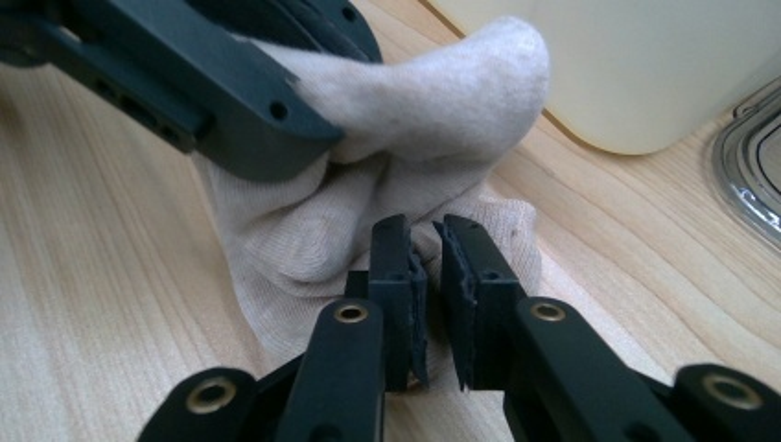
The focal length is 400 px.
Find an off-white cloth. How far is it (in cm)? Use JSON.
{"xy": [435, 113], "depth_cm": 7.6}
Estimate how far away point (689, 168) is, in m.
0.144
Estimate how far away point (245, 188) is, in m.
0.079
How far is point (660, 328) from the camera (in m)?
0.113
